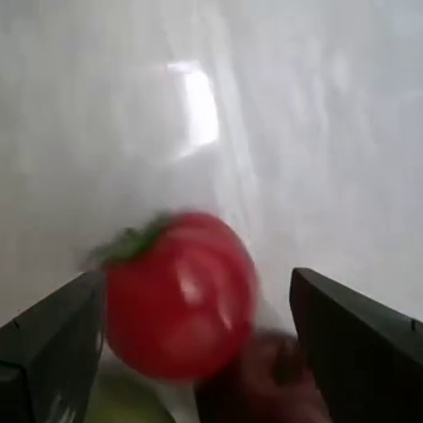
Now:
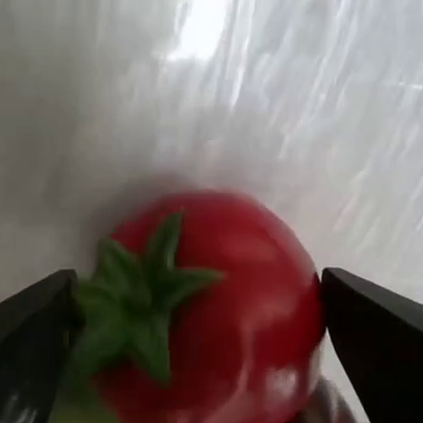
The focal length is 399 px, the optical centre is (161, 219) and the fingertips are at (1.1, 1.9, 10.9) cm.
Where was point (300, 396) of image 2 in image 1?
[241, 336]
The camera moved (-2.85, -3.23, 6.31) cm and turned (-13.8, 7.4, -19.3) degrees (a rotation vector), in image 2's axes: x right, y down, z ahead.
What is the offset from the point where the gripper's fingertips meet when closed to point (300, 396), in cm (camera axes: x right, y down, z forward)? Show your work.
Match in image 1: (241, 336)
Lens distortion: small
Corrected for the turn = (241, 336) rotated by (13.8, -7.4, 19.3) degrees = (162, 248)
Shift in y = 248 - 396 = -148 px
Pixels from centre = 248 - 219 = 29 px
Depth = (focal length · move down - pixels from centre · move ahead) / shift = (399 · (-3.23) - 29 · 6.31) / (-148) = (-1288.77 - 182.99) / (-148) = -1471.76 / (-148) = 9.9 cm
Right of the camera = (x - centre x) · depth / focal length = (300 - 161) · 9.9 / 399 = 3.4 cm
Down from the camera = (y - centre y) · depth / focal length = (396 - 219) · 9.9 / 399 = 4.4 cm
Offset = (right, down, depth) - fingertips = (3.4, 4.4, 9.9) - (1.1, 1.9, 10.9) = (2.3, 2.5, -1.0) cm
Is that point where the fingertips would close? no
